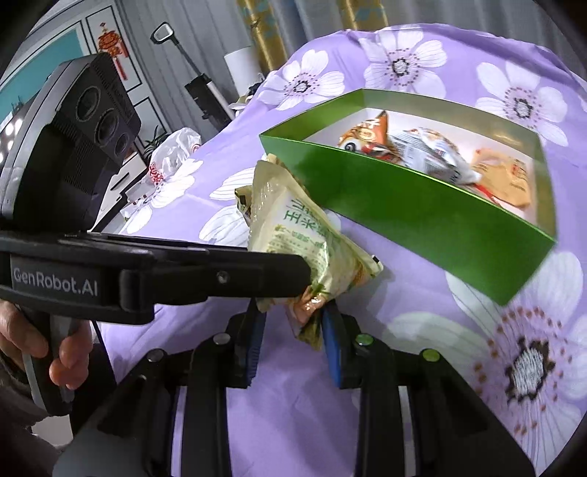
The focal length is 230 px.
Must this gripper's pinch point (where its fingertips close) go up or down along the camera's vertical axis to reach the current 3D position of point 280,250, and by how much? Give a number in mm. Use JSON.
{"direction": "up", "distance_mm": 32}

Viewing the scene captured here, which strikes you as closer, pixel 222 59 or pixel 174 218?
pixel 174 218

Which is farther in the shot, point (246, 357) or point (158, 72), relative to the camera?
point (158, 72)

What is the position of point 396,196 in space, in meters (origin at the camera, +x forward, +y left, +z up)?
(0.137, -0.068, 0.029)

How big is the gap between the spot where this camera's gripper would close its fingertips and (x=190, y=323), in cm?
10.1

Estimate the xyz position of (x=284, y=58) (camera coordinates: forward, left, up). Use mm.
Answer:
(876, 54, 930)

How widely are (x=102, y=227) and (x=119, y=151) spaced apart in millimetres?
2104

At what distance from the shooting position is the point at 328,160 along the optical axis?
16.6 centimetres

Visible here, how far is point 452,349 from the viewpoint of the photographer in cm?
10.0

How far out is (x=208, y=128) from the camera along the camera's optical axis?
1.613 m

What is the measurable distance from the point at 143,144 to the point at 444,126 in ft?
8.008

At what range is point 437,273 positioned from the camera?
0.139m

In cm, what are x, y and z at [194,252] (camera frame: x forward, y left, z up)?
(6.5, 3.1, -0.4)

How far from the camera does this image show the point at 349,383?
2.45 inches

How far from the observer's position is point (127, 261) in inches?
1.58

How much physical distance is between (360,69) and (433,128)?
0.330m

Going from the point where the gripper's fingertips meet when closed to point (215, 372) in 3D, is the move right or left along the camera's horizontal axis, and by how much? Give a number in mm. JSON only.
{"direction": "left", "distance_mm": 25}

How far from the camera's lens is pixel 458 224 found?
10.7cm

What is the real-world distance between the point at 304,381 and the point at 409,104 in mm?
334

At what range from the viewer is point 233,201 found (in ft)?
0.906

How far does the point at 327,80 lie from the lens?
492 mm

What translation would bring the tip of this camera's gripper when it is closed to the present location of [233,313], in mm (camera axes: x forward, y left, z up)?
(34, 49, -20)

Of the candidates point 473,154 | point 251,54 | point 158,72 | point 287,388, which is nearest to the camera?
point 287,388

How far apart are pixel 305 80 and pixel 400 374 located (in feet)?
2.224

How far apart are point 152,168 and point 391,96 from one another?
79.6cm

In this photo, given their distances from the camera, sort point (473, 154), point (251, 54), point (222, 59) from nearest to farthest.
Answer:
point (473, 154) → point (251, 54) → point (222, 59)

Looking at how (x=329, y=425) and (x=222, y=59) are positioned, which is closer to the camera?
(x=329, y=425)
